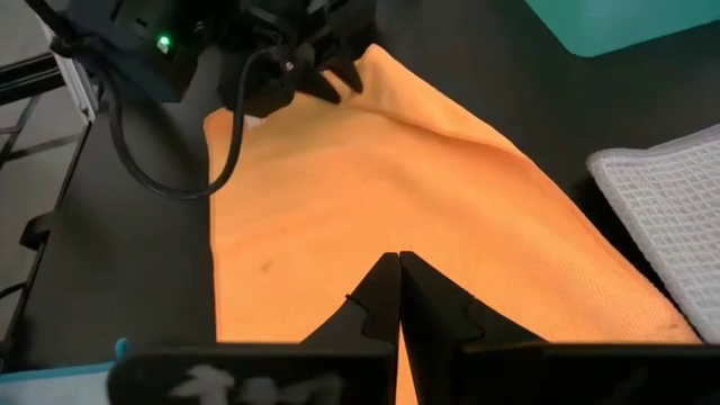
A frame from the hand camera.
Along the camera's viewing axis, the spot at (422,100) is 13.5 inches out.
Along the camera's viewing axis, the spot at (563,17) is 13.5 inches out.
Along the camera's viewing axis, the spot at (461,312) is 2.6 inches out.
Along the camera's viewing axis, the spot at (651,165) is 10.3 inches out.
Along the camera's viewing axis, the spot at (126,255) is 13.1 inches out.
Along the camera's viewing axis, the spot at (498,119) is 12.9 inches out.
